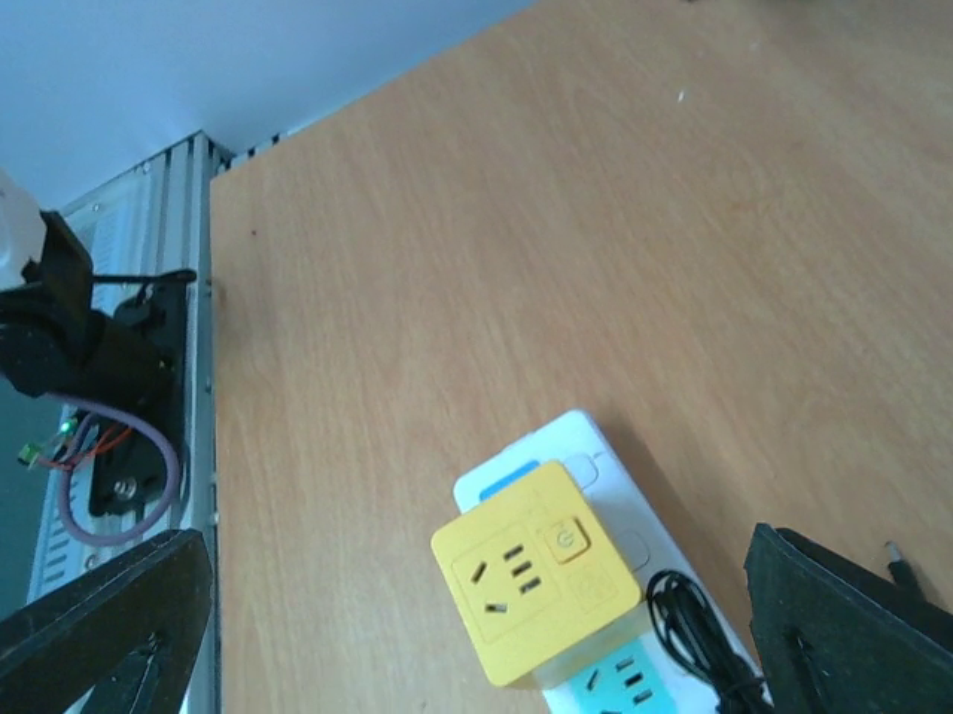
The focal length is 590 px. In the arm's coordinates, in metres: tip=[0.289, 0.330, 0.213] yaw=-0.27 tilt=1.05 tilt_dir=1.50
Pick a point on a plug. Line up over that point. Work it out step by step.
Plug: at (544, 591)
Spot straight below the gripper: (591, 641)
Offset right in the picture ~ -0.014 m
Offset up in the picture ~ 0.016 m
Picture right, in the arm's axes = (cos(yaw), sin(yaw)) = (cos(-0.27), sin(-0.27)) = (0.964, -0.267)
Picture up, in the arm's axes = (-sin(yaw), cos(yaw)) = (0.267, 0.964)
Move = offset right * picture right + offset up * picture up = -0.014 * (0.964, -0.267) + 0.016 * (0.267, 0.964) = (-0.009, 0.019) m
Target = tip + move = (0.289, 0.330) + (-0.009, 0.019) = (0.280, 0.349) m
Length of the move = sqrt((-0.009)**2 + 0.019**2) = 0.021 m
Lined up already (within 0.02 m)? 0.021 >= 0.02, so no
